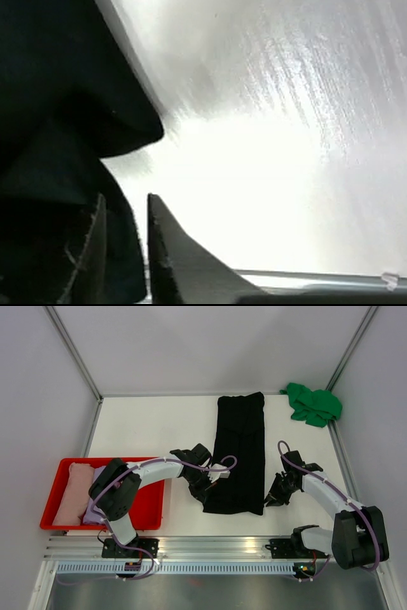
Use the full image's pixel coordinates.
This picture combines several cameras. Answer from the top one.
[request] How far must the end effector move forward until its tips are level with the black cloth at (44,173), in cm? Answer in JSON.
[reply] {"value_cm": 3.3}
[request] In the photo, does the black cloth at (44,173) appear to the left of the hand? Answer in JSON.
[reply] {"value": true}
